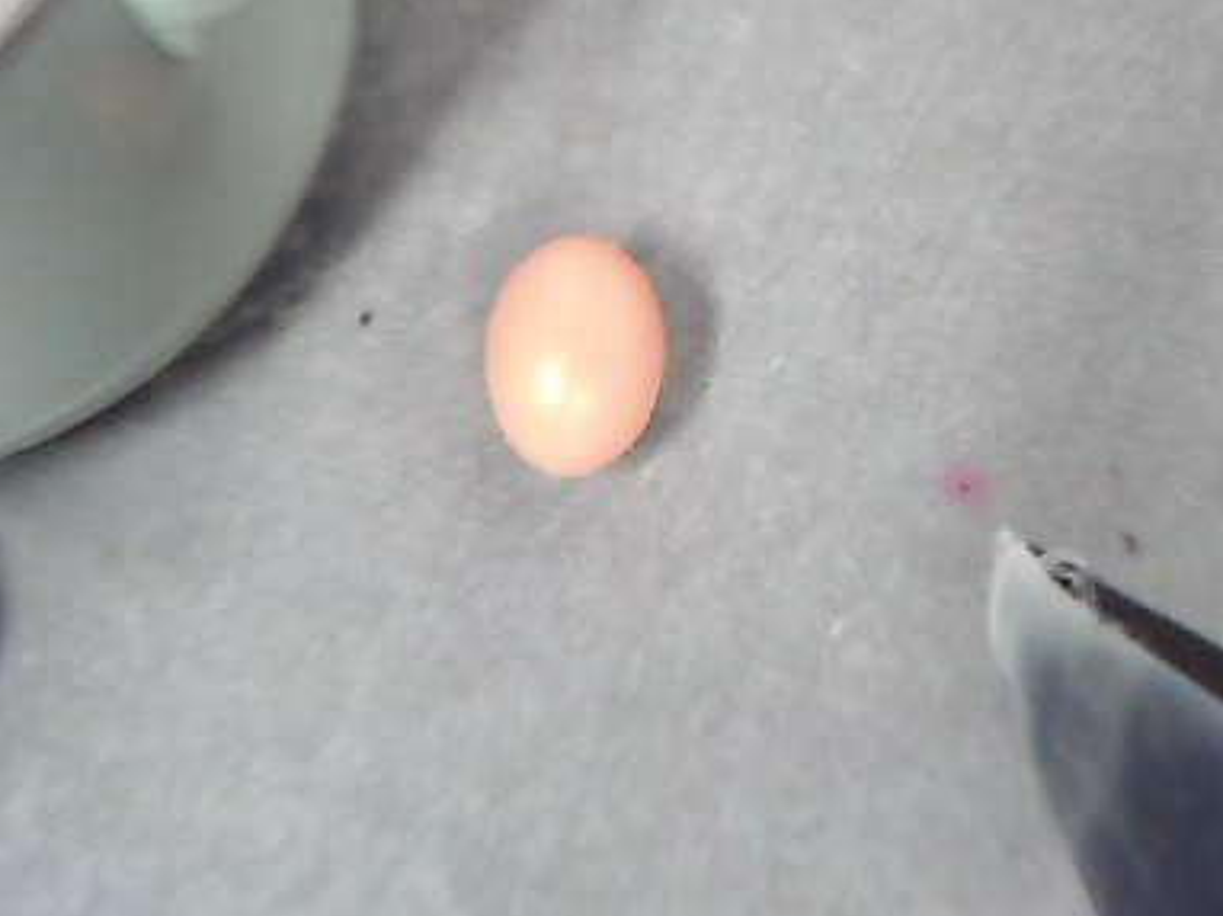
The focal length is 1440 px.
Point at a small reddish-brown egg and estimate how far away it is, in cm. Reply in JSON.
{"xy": [577, 353], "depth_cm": 32.9}
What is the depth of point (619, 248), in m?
0.378
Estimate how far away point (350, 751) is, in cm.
34.1
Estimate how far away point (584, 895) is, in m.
0.318
